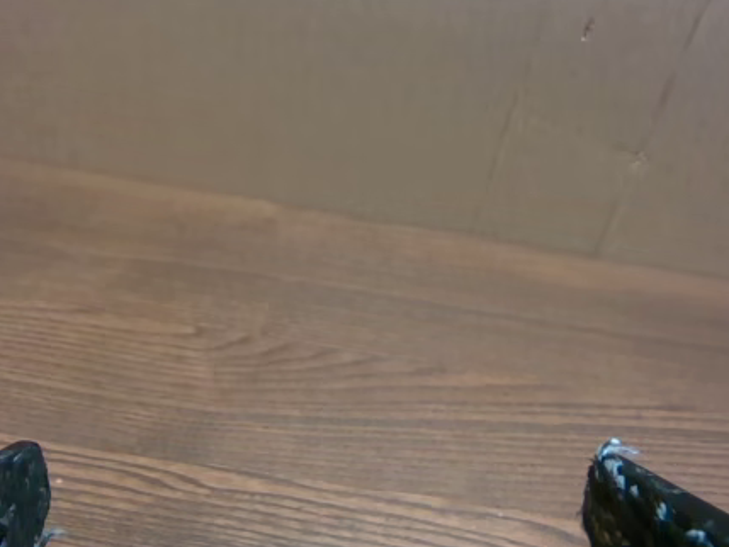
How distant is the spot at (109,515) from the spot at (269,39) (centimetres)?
45.1 centimetres.
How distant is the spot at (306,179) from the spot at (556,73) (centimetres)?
27.5 centimetres.
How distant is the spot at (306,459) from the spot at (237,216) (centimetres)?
31.8 centimetres.
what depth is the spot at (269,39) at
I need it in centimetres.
54.1 centimetres.
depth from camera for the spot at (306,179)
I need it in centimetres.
60.8 centimetres.
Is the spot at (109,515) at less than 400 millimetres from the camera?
Yes.
